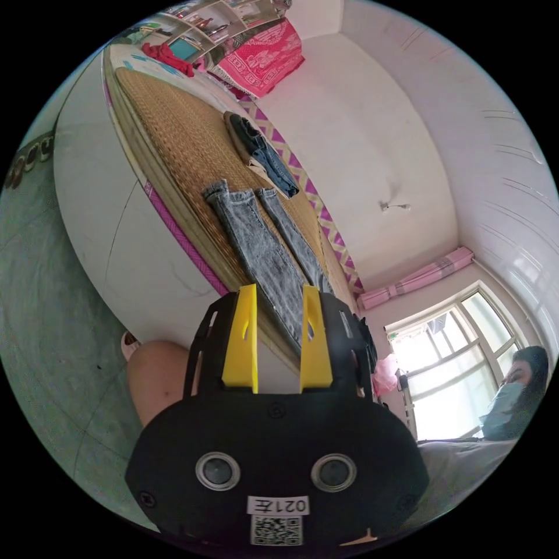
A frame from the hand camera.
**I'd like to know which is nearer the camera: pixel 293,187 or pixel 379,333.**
pixel 293,187

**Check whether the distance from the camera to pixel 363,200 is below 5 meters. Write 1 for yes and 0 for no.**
1

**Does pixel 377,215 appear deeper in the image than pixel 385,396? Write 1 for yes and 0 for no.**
1

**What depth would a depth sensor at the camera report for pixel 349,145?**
about 2.35 meters

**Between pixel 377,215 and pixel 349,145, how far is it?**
about 1.61 meters

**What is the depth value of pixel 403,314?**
about 3.05 meters

